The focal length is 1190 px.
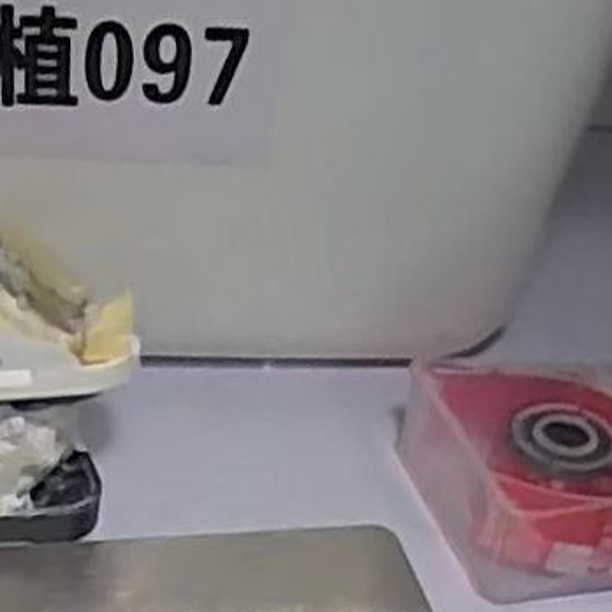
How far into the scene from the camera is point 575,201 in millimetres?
477

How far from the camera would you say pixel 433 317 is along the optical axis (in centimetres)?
35.6

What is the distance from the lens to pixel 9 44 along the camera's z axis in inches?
11.03

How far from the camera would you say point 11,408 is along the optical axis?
0.263 metres

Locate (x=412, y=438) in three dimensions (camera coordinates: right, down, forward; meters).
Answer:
(0.029, 0.037, 0.330)

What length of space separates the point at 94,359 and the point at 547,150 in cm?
14.1

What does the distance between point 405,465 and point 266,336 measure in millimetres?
55

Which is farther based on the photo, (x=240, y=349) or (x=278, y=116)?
(x=240, y=349)

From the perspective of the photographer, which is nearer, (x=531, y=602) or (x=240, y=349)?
(x=531, y=602)

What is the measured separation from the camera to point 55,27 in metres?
0.278

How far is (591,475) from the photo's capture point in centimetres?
28.6

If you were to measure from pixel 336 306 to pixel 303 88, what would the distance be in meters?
0.074

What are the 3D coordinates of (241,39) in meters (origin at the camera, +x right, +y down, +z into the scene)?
(-0.016, -0.063, 0.287)

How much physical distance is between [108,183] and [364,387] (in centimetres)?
10.1

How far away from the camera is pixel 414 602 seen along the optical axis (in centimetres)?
28.3

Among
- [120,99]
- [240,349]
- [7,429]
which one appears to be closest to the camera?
[7,429]

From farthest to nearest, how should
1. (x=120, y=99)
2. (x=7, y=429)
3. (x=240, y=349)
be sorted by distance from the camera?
(x=240, y=349) > (x=120, y=99) > (x=7, y=429)

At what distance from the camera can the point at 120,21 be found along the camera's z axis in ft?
0.913

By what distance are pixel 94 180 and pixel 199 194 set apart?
0.028 m

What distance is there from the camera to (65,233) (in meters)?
0.306

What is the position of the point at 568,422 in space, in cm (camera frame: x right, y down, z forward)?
(6.4, 2.9, 30.0)

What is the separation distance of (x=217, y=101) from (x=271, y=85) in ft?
0.045

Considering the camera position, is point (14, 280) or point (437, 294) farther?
point (437, 294)
